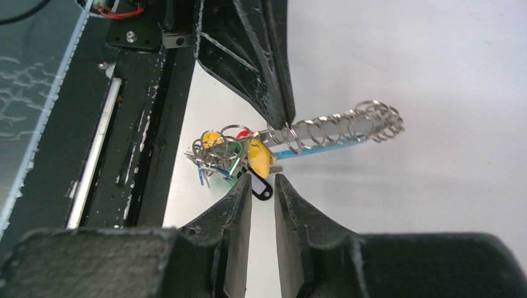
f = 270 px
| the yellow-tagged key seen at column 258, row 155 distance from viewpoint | 17.8 cm |
